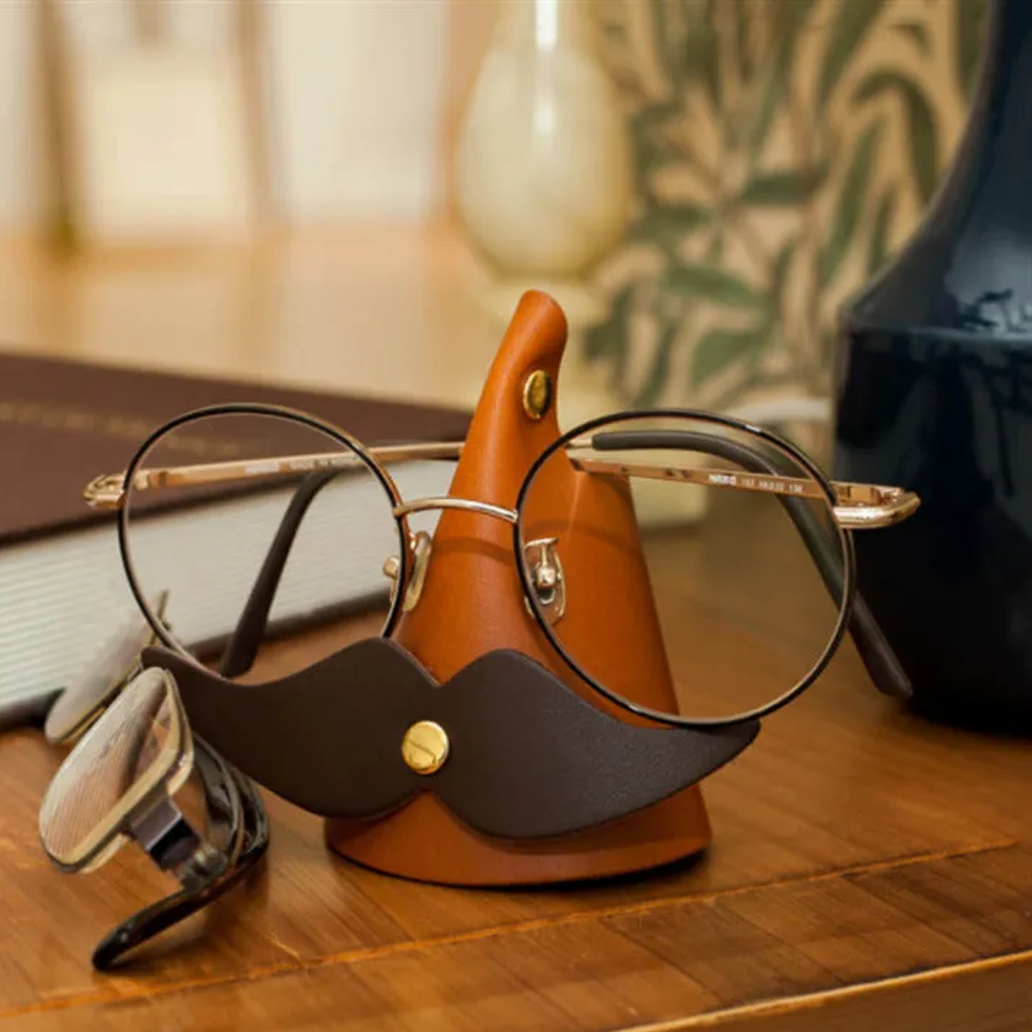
Work out how far the black eyeglass frame near (369, 456) is from the camera's viewpoint.
A. 36.7 cm B. 154.0 cm C. 75.2 cm
A.
Any idea how far the black eyeglass frame near (369, 456) is from the brown leather cone near (501, 619)?
A. 14.3 cm B. 3.2 cm C. 6.7 cm
B.
Work out how far the spot at (366, 852) is from the spot at (890, 963).
A. 15.2 cm B. 7.6 cm
B.
What's the z-distance of the brown leather cone from the camera?
A. 16.7 cm B. 35.7 cm
B.
How far would I have to move to get from the spot at (925, 964) to the spot at (341, 955) in a straight line?
A. 15.6 cm B. 7.7 cm
B.
Report the depth value at the spot at (925, 964).
A. 33.8 cm B. 19.7 cm
A.
What distance separates the spot at (341, 955) from the camera?
A. 18.8 cm B. 34.0 cm C. 5.7 cm D. 10.4 cm
B.
